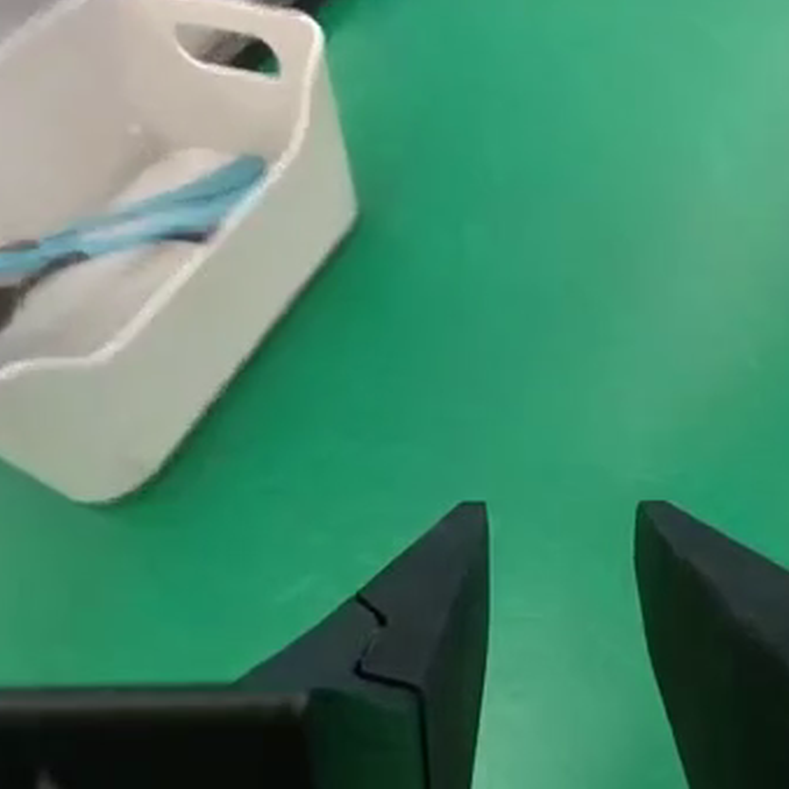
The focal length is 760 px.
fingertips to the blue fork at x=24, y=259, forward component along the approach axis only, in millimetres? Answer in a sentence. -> For the fingertips to be even with the blue fork at x=24, y=259, the arm must advance 197 millimetres.
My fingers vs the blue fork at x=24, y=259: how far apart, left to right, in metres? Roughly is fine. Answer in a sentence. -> The arm's lateral step to align the jaws with the blue fork at x=24, y=259 is 0.19 metres to the left.
